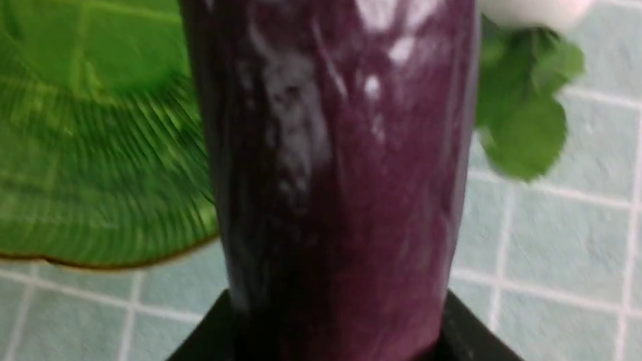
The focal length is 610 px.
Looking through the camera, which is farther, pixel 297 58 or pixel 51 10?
pixel 51 10

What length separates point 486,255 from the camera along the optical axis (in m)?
0.247

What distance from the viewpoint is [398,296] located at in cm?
8.0

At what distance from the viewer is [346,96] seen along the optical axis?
0.219ft

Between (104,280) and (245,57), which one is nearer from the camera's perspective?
(245,57)

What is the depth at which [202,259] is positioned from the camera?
0.255 meters

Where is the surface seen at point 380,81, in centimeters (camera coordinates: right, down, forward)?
(0.6, -1.1, 6.7)

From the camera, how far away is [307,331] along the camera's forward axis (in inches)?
3.14

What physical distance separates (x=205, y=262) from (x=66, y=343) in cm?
6.8

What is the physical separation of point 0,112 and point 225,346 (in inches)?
8.82

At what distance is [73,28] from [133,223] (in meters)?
0.097

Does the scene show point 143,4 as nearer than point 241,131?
No

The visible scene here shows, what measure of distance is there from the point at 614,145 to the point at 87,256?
0.209 m

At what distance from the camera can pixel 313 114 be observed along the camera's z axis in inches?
2.67

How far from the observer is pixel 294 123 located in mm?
69

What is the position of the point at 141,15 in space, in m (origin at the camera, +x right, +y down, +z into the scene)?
(-0.079, -0.072, 0.270)

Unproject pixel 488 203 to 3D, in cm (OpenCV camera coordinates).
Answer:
(6.8, 0.9, 25.0)

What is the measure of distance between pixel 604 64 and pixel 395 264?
0.694 feet

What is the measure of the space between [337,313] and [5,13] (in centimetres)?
26.1

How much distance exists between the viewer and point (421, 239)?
0.079 meters

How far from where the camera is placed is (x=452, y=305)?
4.13 inches
